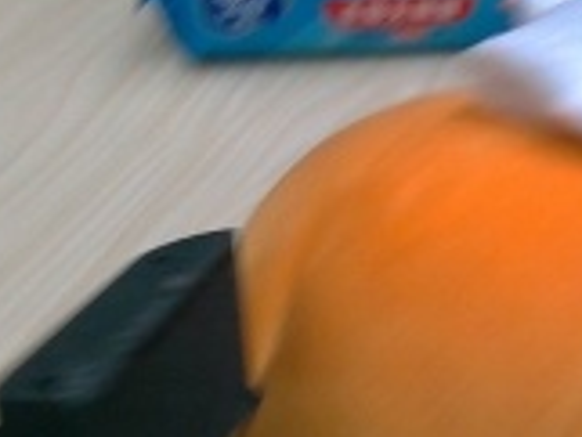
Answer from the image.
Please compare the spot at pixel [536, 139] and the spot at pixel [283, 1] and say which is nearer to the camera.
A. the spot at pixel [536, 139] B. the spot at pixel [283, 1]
A
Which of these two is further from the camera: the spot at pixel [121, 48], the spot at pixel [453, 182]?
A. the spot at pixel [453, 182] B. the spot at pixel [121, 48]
B
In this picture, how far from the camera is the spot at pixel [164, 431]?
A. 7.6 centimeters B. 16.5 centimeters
A
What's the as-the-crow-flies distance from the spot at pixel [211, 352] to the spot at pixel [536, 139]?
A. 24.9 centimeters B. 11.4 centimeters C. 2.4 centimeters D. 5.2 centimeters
D
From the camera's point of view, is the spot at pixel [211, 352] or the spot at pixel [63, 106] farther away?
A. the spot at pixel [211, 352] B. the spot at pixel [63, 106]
B
